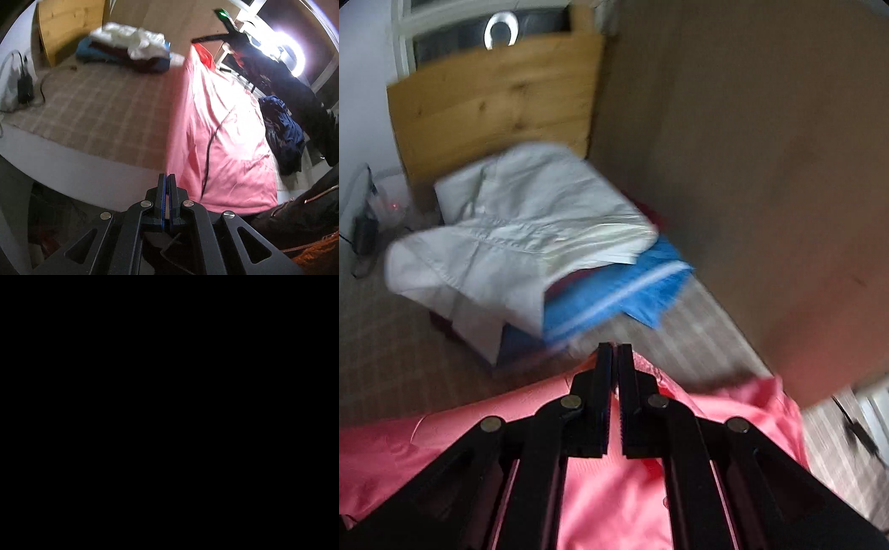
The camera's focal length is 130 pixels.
Query: Depth reading at the plaid blanket at pixel [95, 105]? No need to be exact.
Result: 25 centimeters
Query: Measured from the camera, is the pink shirt at pixel [222, 126] farther than the surface at [121, 117]? Yes or no?
Result: yes
Query: How much distance separates the camera from the surface at [115, 231]? No need to be exact.
Result: 6 centimeters
Query: What's the depth of the surface at [110, 159] in this frame? No need to be exact.
Result: 21 centimeters
Query: Is the surface at [145, 138] at less than 13 centimeters from the camera? Yes or no?
Result: no
